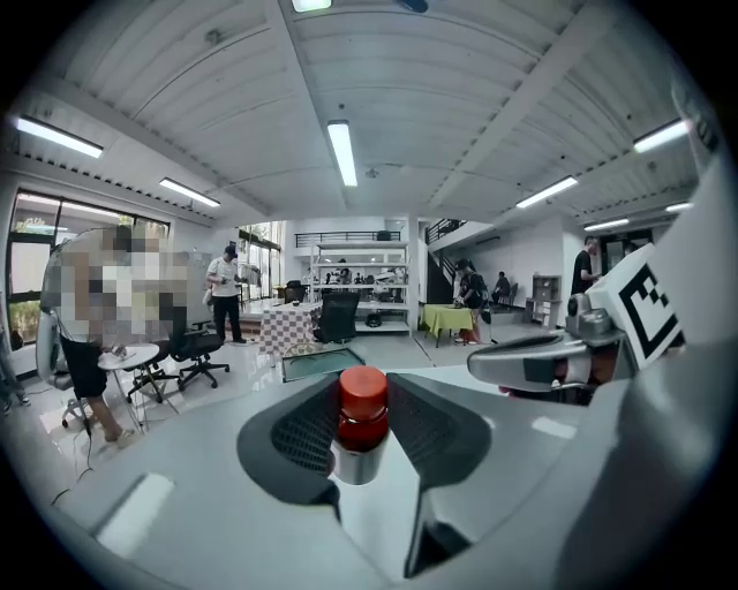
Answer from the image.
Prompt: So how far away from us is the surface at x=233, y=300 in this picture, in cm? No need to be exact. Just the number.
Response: 256

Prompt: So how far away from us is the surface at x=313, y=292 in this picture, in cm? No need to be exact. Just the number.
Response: 330

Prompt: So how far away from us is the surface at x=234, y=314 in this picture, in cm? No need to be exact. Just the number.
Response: 260

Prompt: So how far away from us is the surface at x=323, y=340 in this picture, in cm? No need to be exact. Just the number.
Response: 194

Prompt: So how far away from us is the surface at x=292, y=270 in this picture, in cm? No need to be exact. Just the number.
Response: 544

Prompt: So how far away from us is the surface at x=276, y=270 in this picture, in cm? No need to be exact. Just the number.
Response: 557

